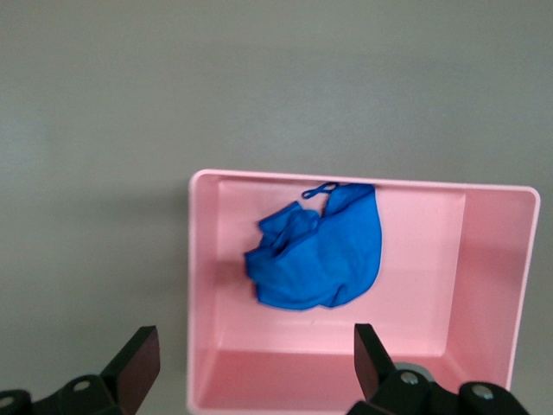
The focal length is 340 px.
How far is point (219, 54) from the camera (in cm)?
37.4
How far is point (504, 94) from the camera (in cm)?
39.1
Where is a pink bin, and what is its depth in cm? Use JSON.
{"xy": [492, 286], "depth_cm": 36.0}
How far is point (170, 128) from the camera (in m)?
0.385
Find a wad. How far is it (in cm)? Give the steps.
Location: (320, 251)
Edge pixels: (246, 253), (381, 241)
Apparent size = √((381 - 246)² + (253 - 241)²) = 136 px
Actual size ≈ 16.1 cm
Depth = focal length × actual size / apparent size = 340 × 16.1 / 136 = 40.3 cm
